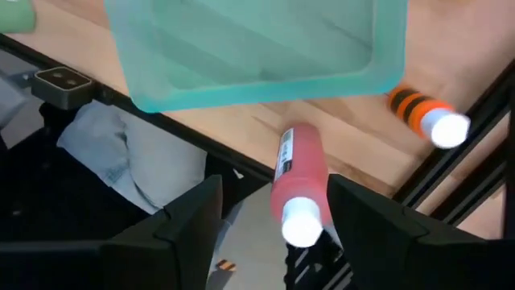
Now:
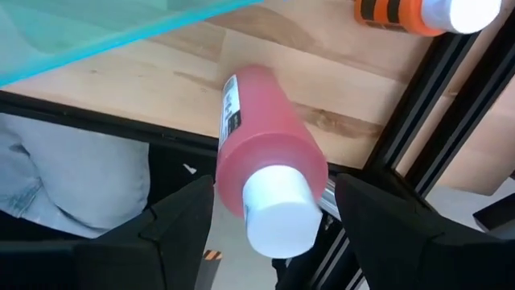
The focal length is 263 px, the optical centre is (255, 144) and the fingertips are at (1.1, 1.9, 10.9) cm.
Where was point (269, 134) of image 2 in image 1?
[307, 181]
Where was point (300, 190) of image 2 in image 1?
[315, 214]
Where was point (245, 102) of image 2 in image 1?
[296, 153]
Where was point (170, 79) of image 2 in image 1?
[248, 120]
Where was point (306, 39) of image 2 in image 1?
[349, 114]
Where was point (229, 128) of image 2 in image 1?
[283, 169]
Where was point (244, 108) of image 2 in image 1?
[294, 158]
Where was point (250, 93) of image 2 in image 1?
[300, 147]
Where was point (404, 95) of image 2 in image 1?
[417, 170]
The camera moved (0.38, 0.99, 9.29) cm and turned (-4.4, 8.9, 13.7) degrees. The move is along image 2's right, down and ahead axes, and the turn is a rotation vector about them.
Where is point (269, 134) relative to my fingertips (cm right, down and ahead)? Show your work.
In image 1: (307, 181)
Lens distortion: small
With the camera's turn undone = (307, 181) rotated by (4.4, -8.9, -13.7) degrees = (270, 152)
Shift in y = 152 - 134 = 18 px
Pixels from centre = 152 - 144 = 8 px
Depth = (focal length * move down - pixels from centre * move ahead) / shift = (263 * 0.99 - 8 * 9.29) / 18 = (260.37 - 74.32) / 18 = 186.05 / 18 = 10.3 cm
Right of the camera = (x - centre x) * depth / focal length = (269 - 255) * 10.3 / 263 = 0.5 cm
Down from the camera = (y - centre y) * depth / focal length = (134 - 144) * 10.3 / 263 = -0.4 cm
From the fingertips = (right, down, depth) - fingertips = (0.5, -0.4, 10.3) - (1.1, 1.9, 10.9) = (-0.6, -2.3, -0.6) cm
Between the fingers? no
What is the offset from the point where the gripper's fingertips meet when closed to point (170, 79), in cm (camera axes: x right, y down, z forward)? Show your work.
In image 1: (248, 120)
Lens distortion: small
With the camera's turn undone = (248, 120) rotated by (4.4, -8.9, -13.7) degrees = (199, 106)
Shift in x = 199 - 170 = 29 px
Pixels from centre = 199 - 255 = -56 px
Depth = (focal length * move right - pixels from centre * move ahead) / shift = (263 * 0.38 - (-56) * 9.29) / 29 = (99.94 - (-520.24)) / 29 = 620.18 / 29 = 21.4 cm
Right of the camera = (x - centre x) * depth / focal length = (170 - 255) * 21.4 / 263 = -6.9 cm
Down from the camera = (y - centre y) * depth / focal length = (79 - 144) * 21.4 / 263 = -5.3 cm
From the fingertips = (right, down, depth) - fingertips = (-6.9, -5.3, 21.4) - (1.1, 1.9, 10.9) = (-8.0, -7.2, 10.5) cm
Between the fingers? no
